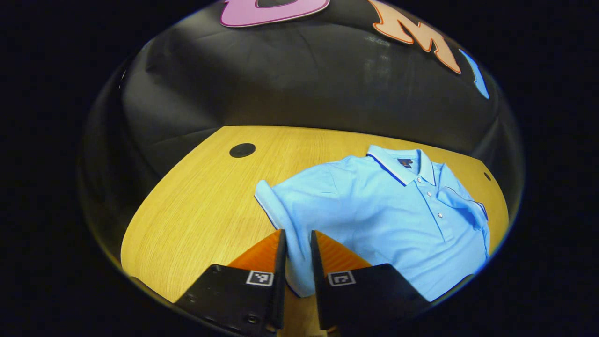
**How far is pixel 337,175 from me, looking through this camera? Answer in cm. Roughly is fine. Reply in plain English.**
From the lens, pixel 337,175 is about 22cm away.

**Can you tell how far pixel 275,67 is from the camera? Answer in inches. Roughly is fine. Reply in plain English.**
From where the picture was taken, pixel 275,67 is about 10in away.

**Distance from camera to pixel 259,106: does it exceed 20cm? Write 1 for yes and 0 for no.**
1

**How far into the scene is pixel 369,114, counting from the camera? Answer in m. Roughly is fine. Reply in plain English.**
Pixel 369,114 appears at a camera distance of 0.32m.

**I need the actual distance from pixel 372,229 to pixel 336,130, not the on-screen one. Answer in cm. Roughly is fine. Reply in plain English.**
A straight line from pixel 372,229 to pixel 336,130 would be 28cm long.

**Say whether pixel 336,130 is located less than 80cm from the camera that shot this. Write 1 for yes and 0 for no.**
1

